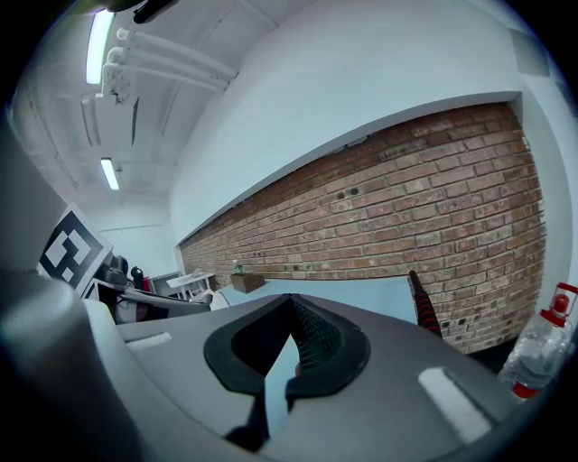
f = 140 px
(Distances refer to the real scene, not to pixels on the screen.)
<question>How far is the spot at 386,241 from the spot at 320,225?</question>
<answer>About 0.342 meters, straight-line.</answer>
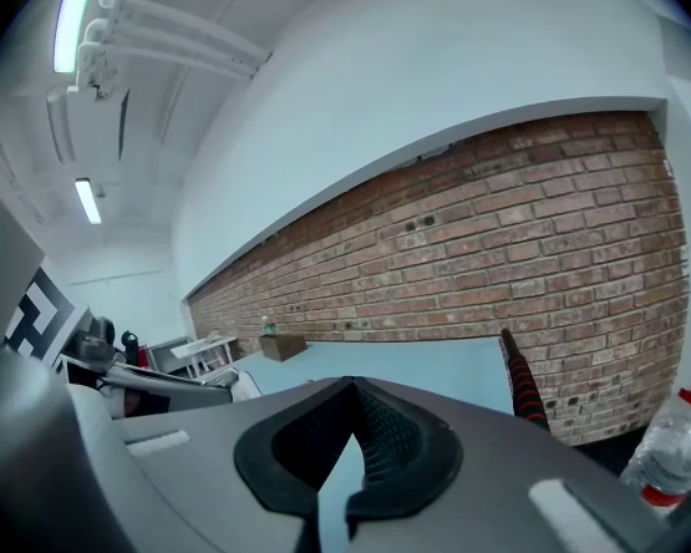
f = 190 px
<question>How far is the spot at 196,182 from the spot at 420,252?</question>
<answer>About 2.558 meters, straight-line.</answer>
